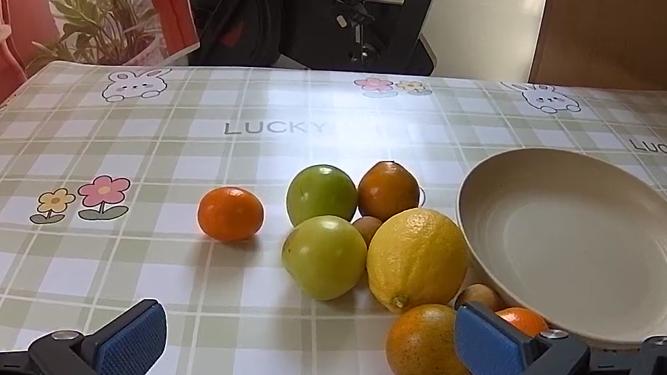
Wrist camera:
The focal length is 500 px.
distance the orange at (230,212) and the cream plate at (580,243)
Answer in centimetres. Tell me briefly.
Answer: The distance separating the orange at (230,212) and the cream plate at (580,243) is roughly 24.3 centimetres.
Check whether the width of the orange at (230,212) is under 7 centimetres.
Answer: yep
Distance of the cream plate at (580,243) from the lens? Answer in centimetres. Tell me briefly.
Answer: The range from the camera to the cream plate at (580,243) is 31.9 centimetres.
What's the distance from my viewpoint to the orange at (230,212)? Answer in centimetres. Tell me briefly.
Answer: The estimated depth of the orange at (230,212) from the camera is 30.7 centimetres.
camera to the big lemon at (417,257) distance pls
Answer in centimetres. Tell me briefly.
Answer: From where the picture was taken, the big lemon at (417,257) is about 24.8 centimetres away.
